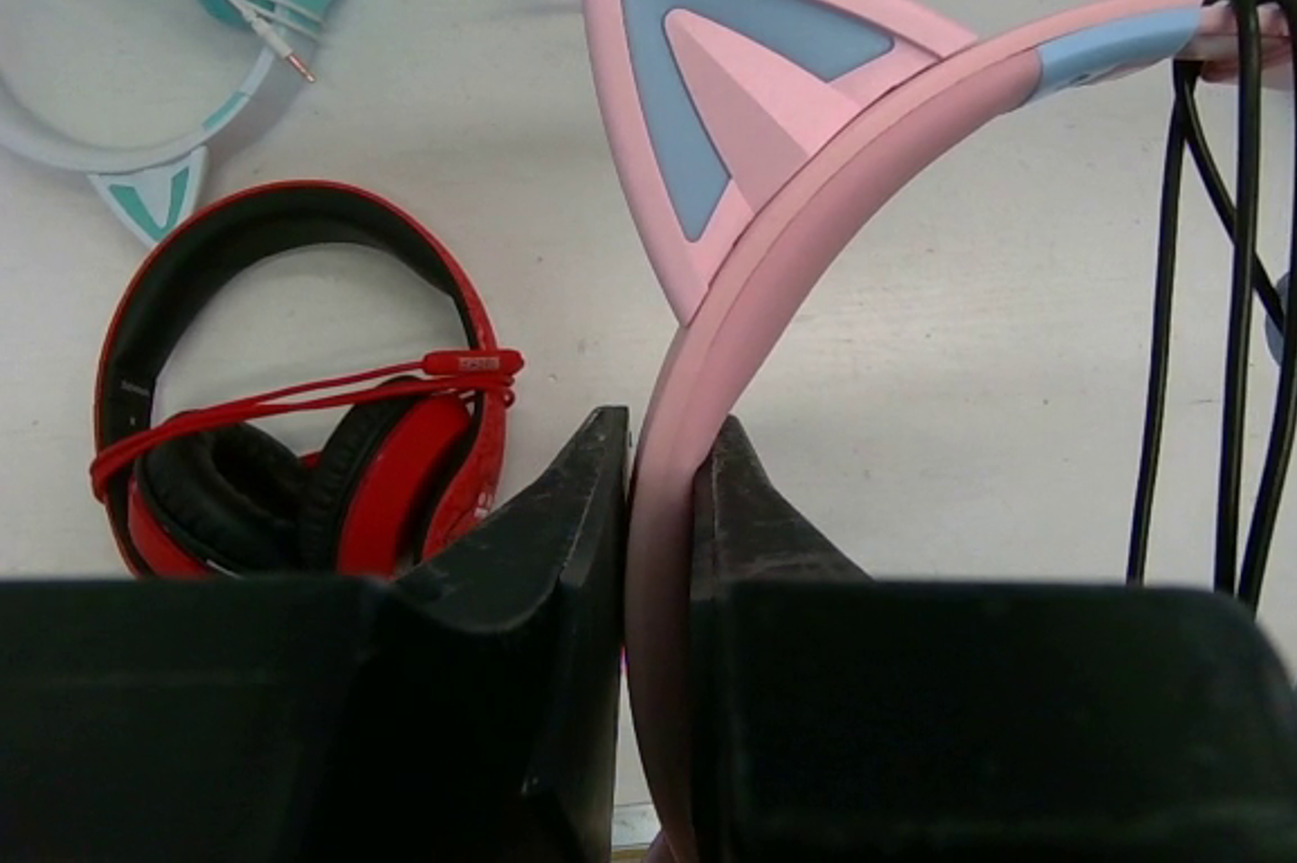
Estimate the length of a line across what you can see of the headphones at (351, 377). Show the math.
Real size ≈ 17.0 cm
Opposite edges: (96, 381), (512, 376)
Apparent size = √((512 − 96)² + (381 − 376)²) = 416 px
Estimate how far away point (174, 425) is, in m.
0.33
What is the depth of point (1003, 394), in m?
0.42
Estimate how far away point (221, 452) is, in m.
0.34
